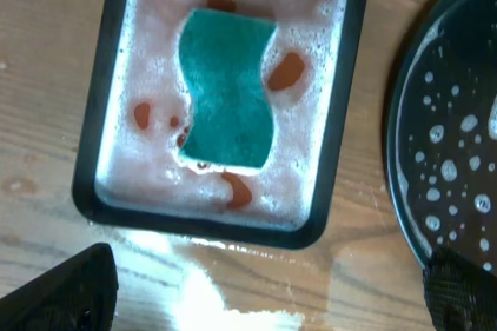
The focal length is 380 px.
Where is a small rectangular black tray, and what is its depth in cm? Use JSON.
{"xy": [104, 153], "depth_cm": 29.3}
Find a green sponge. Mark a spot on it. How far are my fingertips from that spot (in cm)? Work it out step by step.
Where the fingertips would meet: at (267, 265), depth: about 9.5 cm
Green sponge: at (230, 88), depth: about 28.9 cm
Ahead = object depth - fingertip depth = 28.9 - 9.5 = 19.4 cm
Right of the fingertips: about -3.0 cm
Down from the fingertips: about -6.5 cm
Total distance = sqrt(ahead^2 + right^2 + down^2) = sqrt(19.4^2 + (-3.0)^2 + (-6.5)^2) = 20.7 cm
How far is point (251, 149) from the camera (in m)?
0.298
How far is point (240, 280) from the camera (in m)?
0.321
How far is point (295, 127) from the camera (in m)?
0.315
